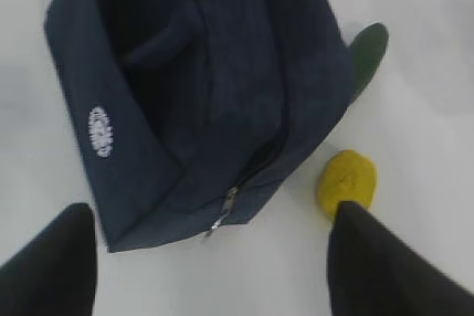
How much left-right adjustment before the fingers are lined up with the lemon @ (347, 178)?
=> 11.9 cm right
Report the distance the lemon @ (347, 178) lies ahead of the fingertips along the gripper's heading.
=> ~30.7 cm
